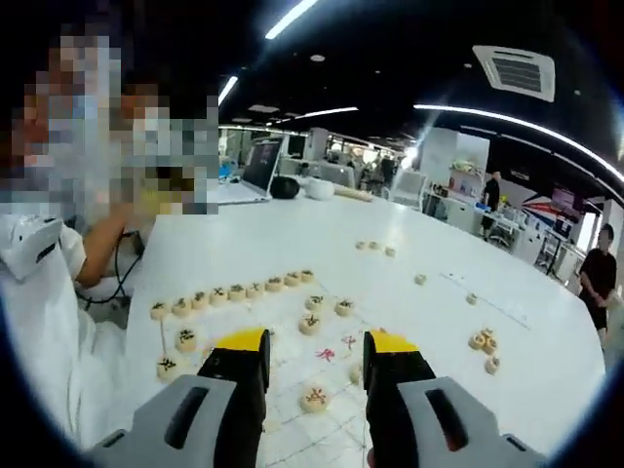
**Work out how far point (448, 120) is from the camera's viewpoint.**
Somewhere near 368.3 cm.

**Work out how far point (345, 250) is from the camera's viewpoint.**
Somewhere near 47.1 cm.

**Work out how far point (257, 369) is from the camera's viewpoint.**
Somewhere near 6.6 cm.

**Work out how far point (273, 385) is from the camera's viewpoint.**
Somewhere near 15.8 cm.

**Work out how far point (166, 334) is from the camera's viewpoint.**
Somewhere near 17.7 cm.

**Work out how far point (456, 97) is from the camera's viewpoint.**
Somewhere near 244.1 cm.

